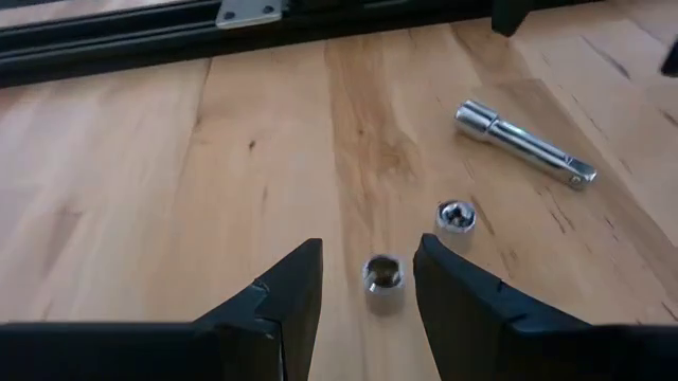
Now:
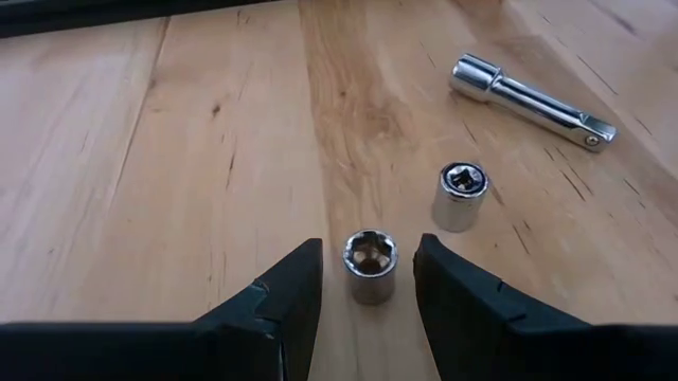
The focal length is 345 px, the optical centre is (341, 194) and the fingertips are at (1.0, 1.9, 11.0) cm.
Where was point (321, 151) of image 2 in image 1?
[340, 183]
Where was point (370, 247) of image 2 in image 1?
[378, 268]
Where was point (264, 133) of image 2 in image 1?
[292, 167]
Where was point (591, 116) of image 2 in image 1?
[575, 159]
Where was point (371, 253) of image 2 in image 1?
[383, 273]
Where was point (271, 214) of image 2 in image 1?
[297, 237]
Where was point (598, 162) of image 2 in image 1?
[580, 199]
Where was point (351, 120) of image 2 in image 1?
[366, 156]
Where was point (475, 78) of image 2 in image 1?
[475, 122]
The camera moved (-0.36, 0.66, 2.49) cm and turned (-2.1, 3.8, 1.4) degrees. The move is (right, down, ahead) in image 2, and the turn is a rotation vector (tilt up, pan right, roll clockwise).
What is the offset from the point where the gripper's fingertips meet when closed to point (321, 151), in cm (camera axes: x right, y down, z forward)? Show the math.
In image 1: (340, 183)
Lens distortion: small
With the camera's turn undone = (340, 183) rotated by (2.1, -3.8, -1.4) degrees = (317, 171)
Parallax in y = 171 − 151 = 20 px
Pixels from centre = 171 − 194 = -23 px
Depth = (focal length × move down − pixels from centre × move ahead) / parallax = (345 × 0.66 − (-23) × 2.49) / 20 = (227.7 − (-57.27)) / 20 = 284.97 / 20 = 14.2 cm
Right of the camera = (x − centre x) × depth / focal length = (321 − 341) × 14.2 / 345 = -0.8 cm
Down from the camera = (y − centre y) × depth / focal length = (151 − 194) × 14.2 / 345 = -1.8 cm
From the fingertips = (right, down, depth) − fingertips = (-0.8, -1.8, 14.2) − (1.0, 1.9, 11.0) = (-1.8, -3.7, 3.2) cm
Between the fingers? no
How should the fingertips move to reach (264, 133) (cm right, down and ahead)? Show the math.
In image 1: (292, 167)
Lens distortion: small
With the camera's turn undone = (292, 167) rotated by (2.1, -3.8, -1.4) degrees = (267, 155)
Parallax in y = 155 − 133 = 22 px
Pixels from centre = 155 − 194 = -39 px
Depth = (focal length × move down − pixels from centre × move ahead) / parallax = (345 × 0.66 − (-39) × 2.49) / 22 = (227.7 − (-97.11)) / 22 = 324.81 / 22 = 14.8 cm
Right of the camera = (x − centre x) × depth / focal length = (264 − 341) × 14.8 / 345 = -3.3 cm
Down from the camera = (y − centre y) × depth / focal length = (133 − 194) × 14.8 / 345 = -2.6 cm
From the fingertips = (right, down, depth) − fingertips = (-3.3, -2.6, 14.8) − (1.0, 1.9, 11.0) = (-4.3, -4.5, 3.8) cm
Between the fingers? no
